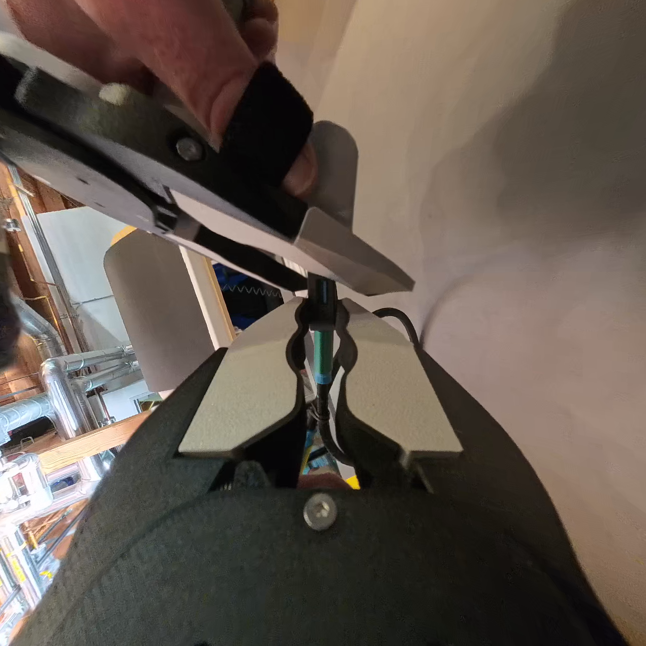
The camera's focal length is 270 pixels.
Comparing how far the surface at <381, 139> and the surface at <83, 84> are from the camera, the farther is the surface at <381, 139>.
Comparing how far the surface at <332, 301> and the surface at <40, 320> are from the camera, the farther is the surface at <40, 320>.
Comparing how far the surface at <98, 361> and the surface at <250, 298> are from the camera, the farther is the surface at <98, 361>.
The camera is separated from the surface at <54, 538> by nine feet.
